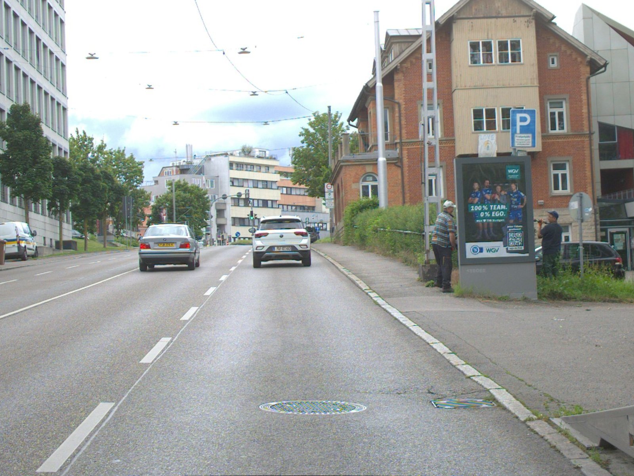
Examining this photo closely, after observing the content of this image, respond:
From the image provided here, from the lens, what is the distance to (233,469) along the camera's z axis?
822 centimetres

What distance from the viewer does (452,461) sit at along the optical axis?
859cm

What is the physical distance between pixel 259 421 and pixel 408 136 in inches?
2510

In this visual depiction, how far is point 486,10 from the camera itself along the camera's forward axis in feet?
236

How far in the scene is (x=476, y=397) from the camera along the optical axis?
11.7 m

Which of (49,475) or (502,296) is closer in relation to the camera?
(49,475)

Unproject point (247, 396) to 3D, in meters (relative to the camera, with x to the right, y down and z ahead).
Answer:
(-0.60, 1.34, 11.56)

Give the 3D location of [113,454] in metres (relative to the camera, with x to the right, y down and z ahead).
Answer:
(-1.31, 1.39, 8.76)

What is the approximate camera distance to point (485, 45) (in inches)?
3046

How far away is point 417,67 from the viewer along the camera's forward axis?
239 feet

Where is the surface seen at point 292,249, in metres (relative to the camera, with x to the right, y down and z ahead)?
(-0.72, 0.35, 40.19)

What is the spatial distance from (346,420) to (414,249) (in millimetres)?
30484

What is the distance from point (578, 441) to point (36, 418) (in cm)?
406

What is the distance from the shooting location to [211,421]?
10.2m

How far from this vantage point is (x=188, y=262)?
129ft

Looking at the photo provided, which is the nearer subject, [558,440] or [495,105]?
[558,440]

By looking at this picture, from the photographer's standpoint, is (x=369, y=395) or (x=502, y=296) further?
(x=502, y=296)

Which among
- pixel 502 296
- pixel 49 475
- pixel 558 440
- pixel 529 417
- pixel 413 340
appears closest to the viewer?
pixel 49 475

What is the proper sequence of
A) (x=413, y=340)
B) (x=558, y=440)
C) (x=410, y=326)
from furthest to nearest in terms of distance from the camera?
(x=410, y=326) → (x=413, y=340) → (x=558, y=440)

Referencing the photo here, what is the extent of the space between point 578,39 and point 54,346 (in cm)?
6015

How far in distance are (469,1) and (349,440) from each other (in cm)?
6364

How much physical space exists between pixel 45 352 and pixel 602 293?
1374cm

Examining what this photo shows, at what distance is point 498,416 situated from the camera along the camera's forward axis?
10.6 metres
